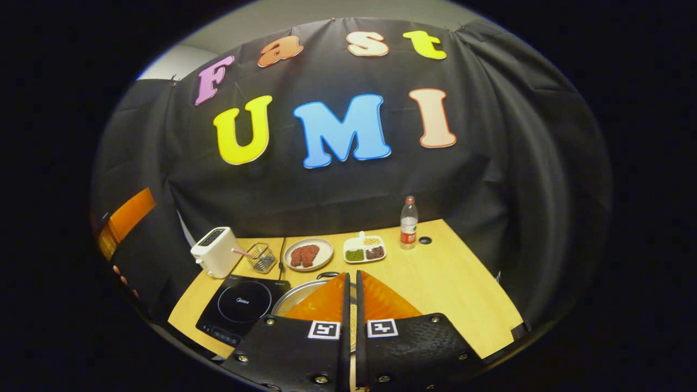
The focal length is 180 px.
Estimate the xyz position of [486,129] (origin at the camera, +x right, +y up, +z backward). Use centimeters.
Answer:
(62.8, 34.9, -56.2)

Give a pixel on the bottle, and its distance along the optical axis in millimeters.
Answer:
[408, 222], 580 millimeters

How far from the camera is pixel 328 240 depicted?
760 mm

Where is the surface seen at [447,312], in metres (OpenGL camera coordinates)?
(0.265, -0.351, -0.311)

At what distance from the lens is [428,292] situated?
0.405m

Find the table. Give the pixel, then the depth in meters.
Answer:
(447, 284), 0.413 meters

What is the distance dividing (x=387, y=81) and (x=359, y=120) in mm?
228

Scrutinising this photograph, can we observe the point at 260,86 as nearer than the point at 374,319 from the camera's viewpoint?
No

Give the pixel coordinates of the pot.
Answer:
(299, 297)

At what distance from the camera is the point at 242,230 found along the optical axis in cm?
79.4

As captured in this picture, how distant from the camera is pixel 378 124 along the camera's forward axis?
2.016 ft

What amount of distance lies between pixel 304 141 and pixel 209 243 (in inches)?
23.29

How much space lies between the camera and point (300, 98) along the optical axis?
22.85 inches

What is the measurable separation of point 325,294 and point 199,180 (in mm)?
981

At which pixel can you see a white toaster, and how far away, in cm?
(215, 252), 48.5 cm

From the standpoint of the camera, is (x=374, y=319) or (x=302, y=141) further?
(x=302, y=141)

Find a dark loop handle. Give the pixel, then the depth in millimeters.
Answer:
(328, 274), 537 millimeters

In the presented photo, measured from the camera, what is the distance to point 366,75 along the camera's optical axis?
542 millimetres

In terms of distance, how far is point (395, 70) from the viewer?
527 millimetres

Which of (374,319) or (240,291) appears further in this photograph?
(240,291)

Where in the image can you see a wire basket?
(262,257)

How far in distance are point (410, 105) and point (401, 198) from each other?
445 millimetres

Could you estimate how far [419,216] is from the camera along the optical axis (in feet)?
2.472
